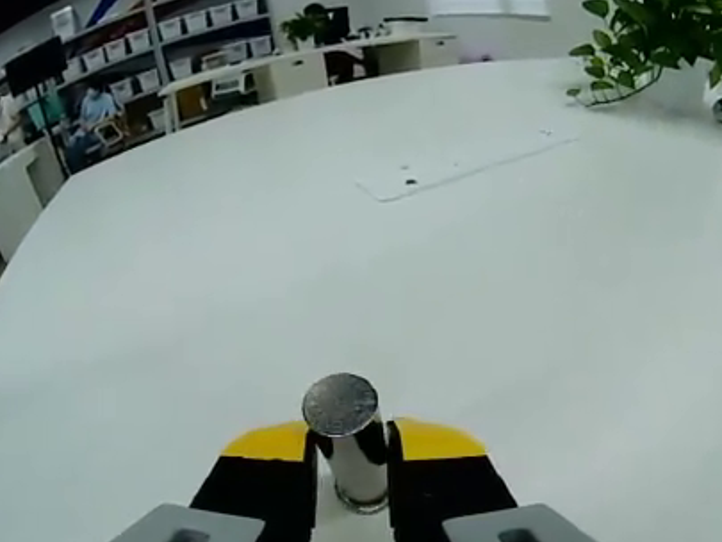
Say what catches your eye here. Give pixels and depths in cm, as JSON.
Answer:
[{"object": "bare metal pin", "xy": [350, 437], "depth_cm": 9.1}]

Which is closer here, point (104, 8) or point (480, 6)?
point (480, 6)

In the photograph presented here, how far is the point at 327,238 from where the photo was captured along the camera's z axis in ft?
0.91

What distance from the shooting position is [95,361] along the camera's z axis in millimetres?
197

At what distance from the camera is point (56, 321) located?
0.23m

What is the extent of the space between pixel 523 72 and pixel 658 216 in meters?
0.73

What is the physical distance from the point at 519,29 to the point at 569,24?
51.9 cm

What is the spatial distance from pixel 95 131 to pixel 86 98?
16.48 inches

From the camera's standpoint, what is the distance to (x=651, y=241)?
22.0 cm

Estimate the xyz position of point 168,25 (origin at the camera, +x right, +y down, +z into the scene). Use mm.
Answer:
(-2290, -2929, 3386)

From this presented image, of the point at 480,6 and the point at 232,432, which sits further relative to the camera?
the point at 480,6

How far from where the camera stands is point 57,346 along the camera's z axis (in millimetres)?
210

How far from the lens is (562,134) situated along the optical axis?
1.337 ft

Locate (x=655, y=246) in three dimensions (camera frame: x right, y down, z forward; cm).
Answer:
(21.7, -1.5, 21.6)

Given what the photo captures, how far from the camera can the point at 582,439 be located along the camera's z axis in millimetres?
128

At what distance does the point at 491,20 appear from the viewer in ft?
8.68

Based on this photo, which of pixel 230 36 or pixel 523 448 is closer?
pixel 523 448

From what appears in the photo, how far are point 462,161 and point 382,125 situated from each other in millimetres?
173
